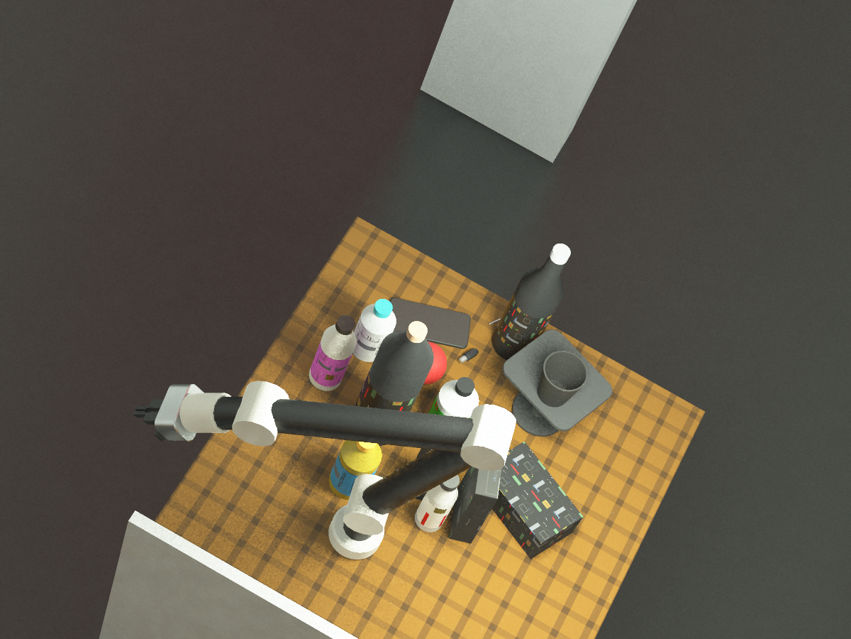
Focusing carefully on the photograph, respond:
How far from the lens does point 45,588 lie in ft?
13.129

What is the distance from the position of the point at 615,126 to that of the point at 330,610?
2.140 metres

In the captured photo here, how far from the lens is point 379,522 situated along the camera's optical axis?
10.111 feet

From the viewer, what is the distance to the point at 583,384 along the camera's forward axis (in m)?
3.228

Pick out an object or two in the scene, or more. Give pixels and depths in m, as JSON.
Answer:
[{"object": "bottle", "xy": [437, 505], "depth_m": 3.169}]

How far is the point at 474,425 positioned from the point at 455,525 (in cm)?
41.3

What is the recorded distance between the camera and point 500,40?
4.612 metres

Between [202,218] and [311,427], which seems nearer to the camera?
[311,427]

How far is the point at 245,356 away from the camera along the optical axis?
4.381 meters

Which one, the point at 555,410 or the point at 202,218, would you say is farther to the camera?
the point at 202,218

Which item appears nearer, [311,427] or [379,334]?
[311,427]

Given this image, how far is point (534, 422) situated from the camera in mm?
3395

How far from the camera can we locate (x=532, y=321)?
10.957 ft

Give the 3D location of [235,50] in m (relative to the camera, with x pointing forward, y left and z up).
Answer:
(4.803, 0.460, 0.648)

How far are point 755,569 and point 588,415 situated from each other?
1.136 m

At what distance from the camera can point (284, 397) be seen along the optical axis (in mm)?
2918

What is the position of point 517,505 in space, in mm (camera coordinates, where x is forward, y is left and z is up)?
(3241, -150, -302)

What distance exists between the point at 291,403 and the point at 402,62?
215.0 centimetres
